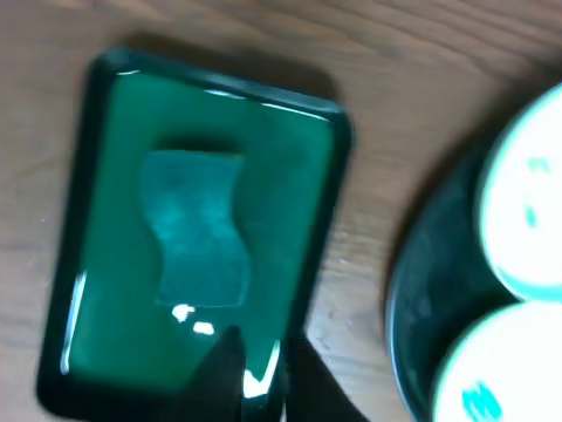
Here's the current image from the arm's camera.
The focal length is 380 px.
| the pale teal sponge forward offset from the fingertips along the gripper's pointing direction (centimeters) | 17.3 |
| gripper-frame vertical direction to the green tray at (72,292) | down |
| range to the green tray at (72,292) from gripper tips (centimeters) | 25.3 |
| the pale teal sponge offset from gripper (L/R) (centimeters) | left 4.8 |
